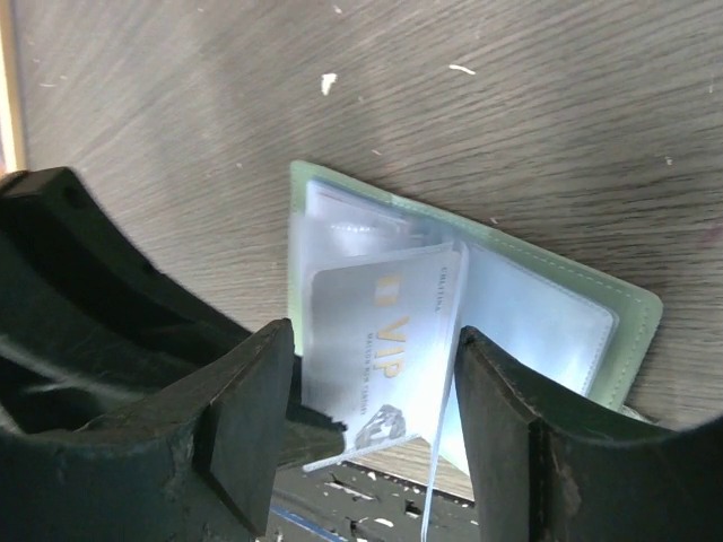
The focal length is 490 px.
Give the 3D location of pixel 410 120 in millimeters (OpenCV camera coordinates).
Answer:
(18, -56, 181)

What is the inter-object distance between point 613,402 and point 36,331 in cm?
16.5

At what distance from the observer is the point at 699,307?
131 millimetres

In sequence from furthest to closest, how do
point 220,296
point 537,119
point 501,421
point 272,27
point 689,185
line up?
point 220,296 → point 272,27 → point 537,119 → point 689,185 → point 501,421

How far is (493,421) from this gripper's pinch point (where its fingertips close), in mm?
57

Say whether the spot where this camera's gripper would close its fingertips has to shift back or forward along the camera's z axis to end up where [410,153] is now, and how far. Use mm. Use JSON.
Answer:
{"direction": "forward", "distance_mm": 36}

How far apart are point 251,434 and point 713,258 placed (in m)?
0.125

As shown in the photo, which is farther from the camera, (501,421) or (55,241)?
(55,241)

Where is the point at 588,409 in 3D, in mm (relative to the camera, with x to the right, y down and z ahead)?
(38, 23, 81)

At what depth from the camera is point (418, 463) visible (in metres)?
0.232

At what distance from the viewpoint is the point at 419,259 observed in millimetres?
157

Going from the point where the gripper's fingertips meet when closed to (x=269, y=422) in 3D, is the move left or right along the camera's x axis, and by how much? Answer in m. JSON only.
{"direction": "left", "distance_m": 0.026}

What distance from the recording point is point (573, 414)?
0.251 ft

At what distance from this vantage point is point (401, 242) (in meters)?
0.196

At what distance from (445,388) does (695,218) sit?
0.103 m

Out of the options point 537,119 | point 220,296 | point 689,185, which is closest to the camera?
point 689,185

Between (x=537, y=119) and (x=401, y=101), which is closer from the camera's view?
(x=537, y=119)

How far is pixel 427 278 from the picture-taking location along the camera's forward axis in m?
0.161

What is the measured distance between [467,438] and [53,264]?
128 millimetres

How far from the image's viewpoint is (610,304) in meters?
0.147

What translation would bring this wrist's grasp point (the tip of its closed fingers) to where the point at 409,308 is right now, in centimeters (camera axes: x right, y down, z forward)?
(1.3, -0.7, 1.3)

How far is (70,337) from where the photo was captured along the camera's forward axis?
125mm

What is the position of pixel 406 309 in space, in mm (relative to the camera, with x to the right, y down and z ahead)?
(15, 13, 161)

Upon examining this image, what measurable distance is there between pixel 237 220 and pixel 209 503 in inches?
8.56

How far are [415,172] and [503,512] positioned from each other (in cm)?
12.6

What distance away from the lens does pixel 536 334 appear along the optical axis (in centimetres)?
16.6

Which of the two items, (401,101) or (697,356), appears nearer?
(697,356)
